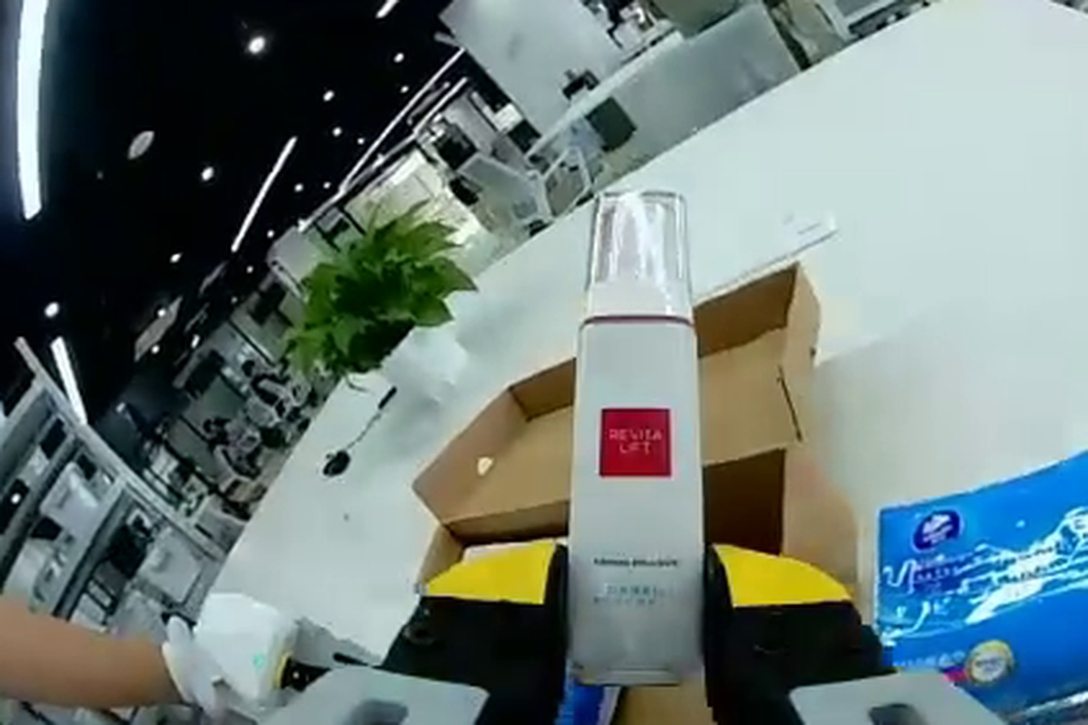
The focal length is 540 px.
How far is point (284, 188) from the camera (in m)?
5.481
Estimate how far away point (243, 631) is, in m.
0.215
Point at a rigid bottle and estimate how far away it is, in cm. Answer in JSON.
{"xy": [636, 451], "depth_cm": 11.0}
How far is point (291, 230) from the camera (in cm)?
567.5
